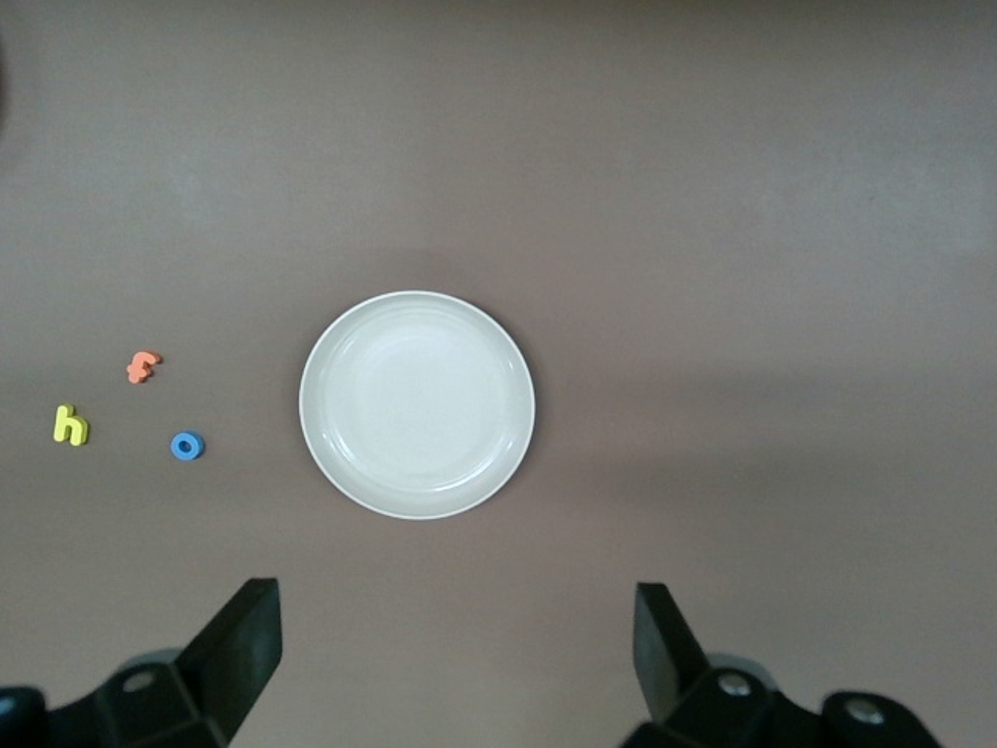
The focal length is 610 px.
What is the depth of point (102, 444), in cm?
53.8
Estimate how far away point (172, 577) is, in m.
0.563
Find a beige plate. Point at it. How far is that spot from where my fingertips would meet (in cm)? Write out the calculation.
Where the fingertips would meet: at (462, 596), depth ≈ 16.4 cm
Beige plate: at (416, 402), depth ≈ 52.6 cm
Forward = object depth − fingertip depth = 52.6 − 16.4 = 36.2 cm
Right of the fingertips ≈ -6.4 cm
Down from the fingertips ≈ -3.7 cm
Distance = √(forward² + right² + down²) = √(36.2² + (-6.4)² + (-3.7)²) = 36.9 cm
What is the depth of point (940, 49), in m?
0.484
